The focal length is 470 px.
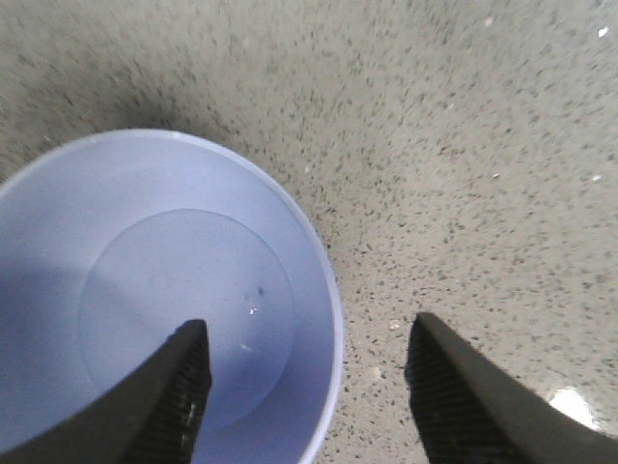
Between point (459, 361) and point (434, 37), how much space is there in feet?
0.675

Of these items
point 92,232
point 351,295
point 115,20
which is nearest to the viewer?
point 92,232

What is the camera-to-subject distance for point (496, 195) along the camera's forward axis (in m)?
0.237

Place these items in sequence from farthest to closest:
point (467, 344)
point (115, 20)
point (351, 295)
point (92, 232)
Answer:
point (115, 20), point (351, 295), point (92, 232), point (467, 344)

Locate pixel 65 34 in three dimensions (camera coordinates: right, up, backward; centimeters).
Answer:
(-13.9, 10.5, -26.8)

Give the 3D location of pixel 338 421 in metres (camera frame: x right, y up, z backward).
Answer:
(0.012, -0.097, -0.230)

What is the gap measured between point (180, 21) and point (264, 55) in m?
0.052

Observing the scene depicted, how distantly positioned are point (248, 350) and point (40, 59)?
0.653ft

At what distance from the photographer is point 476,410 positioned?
0.077 m

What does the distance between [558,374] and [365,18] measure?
0.203 m

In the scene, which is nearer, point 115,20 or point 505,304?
point 505,304

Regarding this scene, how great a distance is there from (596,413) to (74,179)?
9.90 inches

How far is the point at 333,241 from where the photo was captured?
24.1 cm

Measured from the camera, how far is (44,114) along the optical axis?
10.30 inches

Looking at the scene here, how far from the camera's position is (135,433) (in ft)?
0.228

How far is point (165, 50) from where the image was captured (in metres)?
0.261

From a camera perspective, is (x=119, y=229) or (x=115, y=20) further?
(x=115, y=20)

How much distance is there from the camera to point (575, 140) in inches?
9.37

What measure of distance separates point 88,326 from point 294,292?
0.335 ft

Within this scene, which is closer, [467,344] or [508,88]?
[467,344]

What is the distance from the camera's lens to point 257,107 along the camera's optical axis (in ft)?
0.827

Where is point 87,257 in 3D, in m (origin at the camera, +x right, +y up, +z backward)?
(-0.106, -0.017, -0.224)

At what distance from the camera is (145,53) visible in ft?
0.860
